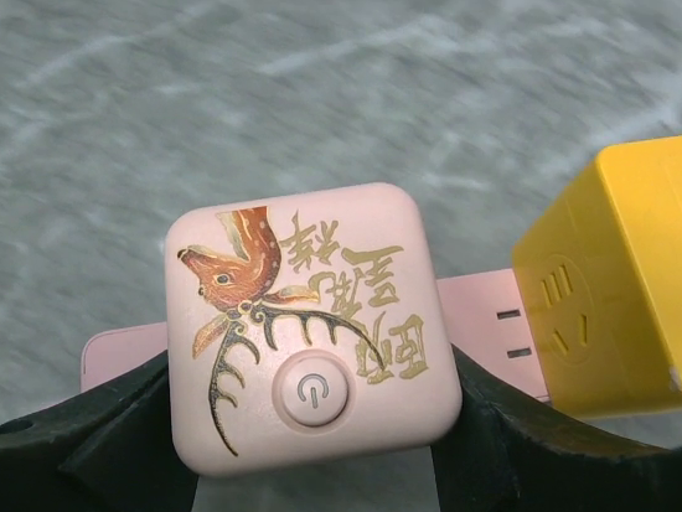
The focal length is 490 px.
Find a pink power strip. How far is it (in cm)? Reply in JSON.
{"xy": [481, 303], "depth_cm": 17.2}
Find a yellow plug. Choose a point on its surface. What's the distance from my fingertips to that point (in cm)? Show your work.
Where the fingertips would meet: at (318, 343), depth ≈ 14.9 cm
Yellow plug: at (619, 265), depth ≈ 10.8 cm
Forward = object depth - fingertip depth = 10.8 - 14.9 = -4.1 cm
Right of the fingertips ≈ 6.8 cm
Down from the fingertips ≈ -2.2 cm
Straight-line distance = sqrt(forward^2 + right^2 + down^2) = sqrt((-4.1)^2 + 6.8^2 + (-2.2)^2) = 8.2 cm
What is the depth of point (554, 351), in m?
0.144
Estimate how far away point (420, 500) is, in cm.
16.9
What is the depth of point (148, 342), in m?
0.168
